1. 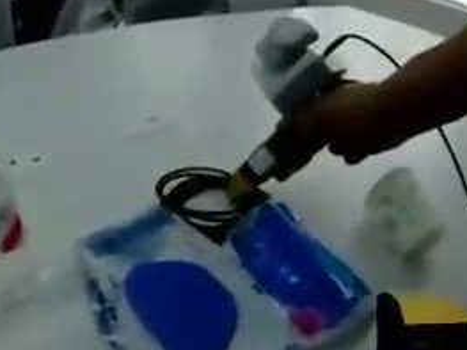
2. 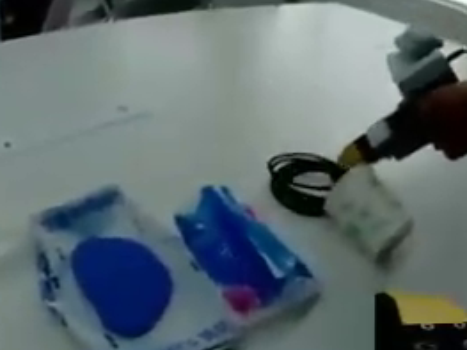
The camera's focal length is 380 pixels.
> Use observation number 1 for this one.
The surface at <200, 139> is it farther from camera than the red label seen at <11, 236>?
yes
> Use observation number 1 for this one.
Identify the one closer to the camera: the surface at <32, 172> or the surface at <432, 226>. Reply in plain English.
The surface at <432, 226> is the nearer one.
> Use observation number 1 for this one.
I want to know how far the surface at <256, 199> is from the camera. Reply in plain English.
That's 40.8 cm.
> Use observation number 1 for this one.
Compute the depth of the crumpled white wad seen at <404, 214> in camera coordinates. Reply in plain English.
Maybe 37.7 cm.
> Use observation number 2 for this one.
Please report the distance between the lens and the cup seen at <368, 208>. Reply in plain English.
Around 37.3 cm.
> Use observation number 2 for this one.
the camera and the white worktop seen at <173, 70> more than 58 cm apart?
yes
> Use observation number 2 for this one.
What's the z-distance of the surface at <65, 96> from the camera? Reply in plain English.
It's roughly 60.7 cm from the lens.
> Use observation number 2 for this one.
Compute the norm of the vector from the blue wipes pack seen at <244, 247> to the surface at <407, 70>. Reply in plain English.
Straight line: 25.1 cm.
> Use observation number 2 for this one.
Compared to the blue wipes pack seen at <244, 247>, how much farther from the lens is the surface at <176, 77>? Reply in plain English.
Around 38.6 cm deeper.
